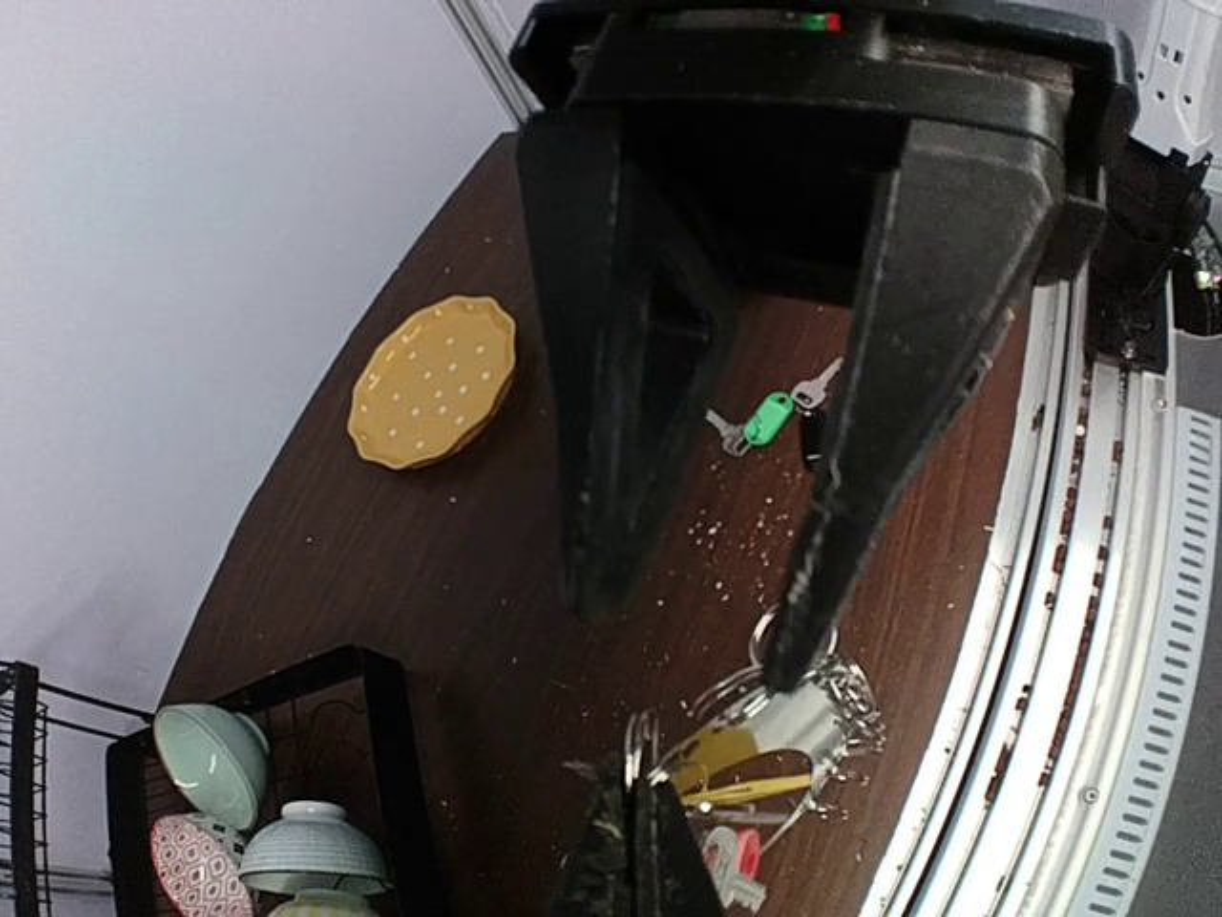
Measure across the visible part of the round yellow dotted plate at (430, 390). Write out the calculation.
Physical size ≈ 19.4 cm
Edge pixels: (362, 456), (505, 312)
Apparent size = √((505 - 362)² + (456 - 312)²) = 203 px
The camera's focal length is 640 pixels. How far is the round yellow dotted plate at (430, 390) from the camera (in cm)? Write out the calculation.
Depth = focal length × physical size / apparent size = 640 × 19.4 / 203 = 61.2 cm
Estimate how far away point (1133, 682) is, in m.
0.293
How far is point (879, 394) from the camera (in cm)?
7.0
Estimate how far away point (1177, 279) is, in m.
0.391
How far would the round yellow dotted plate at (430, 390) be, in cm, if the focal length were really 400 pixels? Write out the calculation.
Depth = focal length × physical size / apparent size = 400 × 19.4 / 203 = 38.2 cm
